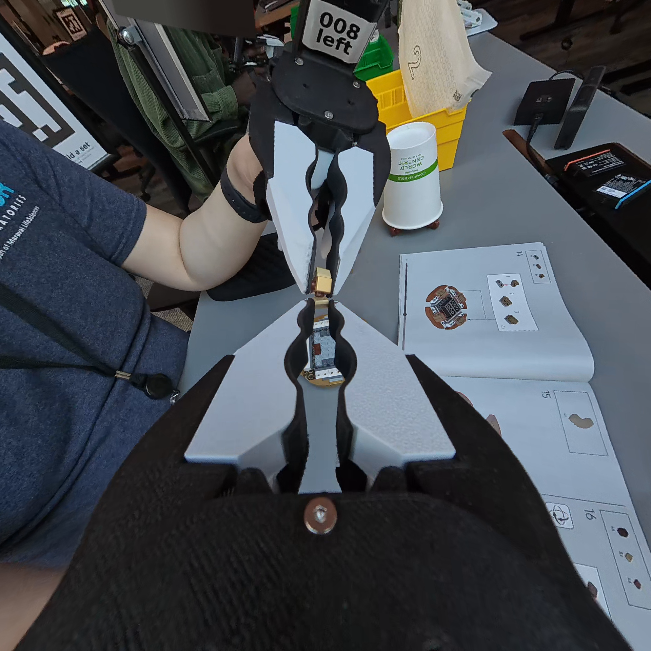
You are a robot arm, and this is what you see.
Report the depth value at the point at (33,20). [cm]
about 390.2 cm

What's the camera's distance to the point at (430,259) (cm)?
about 39.0 cm

Which of the point at (450,59) and the point at (131,87) is at the front, depth-wise?
the point at (450,59)

How far from the camera would you say the point at (324,45) is (cm)?
about 17.2 cm

depth of the point at (549,365)
[cm]
about 26.5 cm

The point at (227,112) is how far from the camera (cm)?
about 93.2 cm

